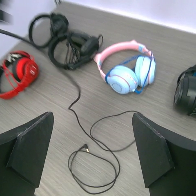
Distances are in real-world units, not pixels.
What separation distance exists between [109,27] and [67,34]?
0.180 m

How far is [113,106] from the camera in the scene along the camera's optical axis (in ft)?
1.598

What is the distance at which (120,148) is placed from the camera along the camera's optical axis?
16.71 inches

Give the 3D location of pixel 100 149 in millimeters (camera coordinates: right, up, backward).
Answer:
(6, -139, -433)

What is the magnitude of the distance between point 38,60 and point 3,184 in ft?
2.063

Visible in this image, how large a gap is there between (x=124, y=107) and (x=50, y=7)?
2.348ft

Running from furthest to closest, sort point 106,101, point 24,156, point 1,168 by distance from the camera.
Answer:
point 106,101 > point 24,156 > point 1,168

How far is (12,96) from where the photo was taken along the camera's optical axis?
1.800ft

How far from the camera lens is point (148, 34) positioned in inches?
23.87

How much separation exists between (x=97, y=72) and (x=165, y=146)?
49.3 centimetres

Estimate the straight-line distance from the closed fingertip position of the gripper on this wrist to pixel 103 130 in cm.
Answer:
31.6

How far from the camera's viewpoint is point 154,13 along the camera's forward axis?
0.611 m

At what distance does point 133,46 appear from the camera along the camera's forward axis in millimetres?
559

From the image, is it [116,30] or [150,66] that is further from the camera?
[116,30]

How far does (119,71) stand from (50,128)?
341 millimetres

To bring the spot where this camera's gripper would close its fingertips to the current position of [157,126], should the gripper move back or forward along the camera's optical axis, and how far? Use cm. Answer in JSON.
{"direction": "back", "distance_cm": 4.0}

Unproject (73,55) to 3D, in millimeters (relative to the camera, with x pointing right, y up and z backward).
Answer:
(-94, 161, -607)

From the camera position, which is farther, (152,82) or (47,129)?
(152,82)

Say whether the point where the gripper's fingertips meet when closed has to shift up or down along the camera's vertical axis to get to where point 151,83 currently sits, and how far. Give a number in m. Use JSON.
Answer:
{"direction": "up", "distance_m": 0.062}

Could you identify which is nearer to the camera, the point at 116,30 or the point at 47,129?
the point at 47,129

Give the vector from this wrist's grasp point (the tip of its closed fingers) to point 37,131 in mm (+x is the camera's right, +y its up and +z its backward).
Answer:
(-36, -5, 39)

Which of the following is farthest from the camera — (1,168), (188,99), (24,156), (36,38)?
(36,38)

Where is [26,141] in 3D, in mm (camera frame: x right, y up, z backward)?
(-42, -26, -93)

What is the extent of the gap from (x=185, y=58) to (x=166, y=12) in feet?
0.639

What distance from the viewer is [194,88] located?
36.6 cm

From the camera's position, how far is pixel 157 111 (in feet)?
1.494

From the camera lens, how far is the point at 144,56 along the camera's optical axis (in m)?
0.472
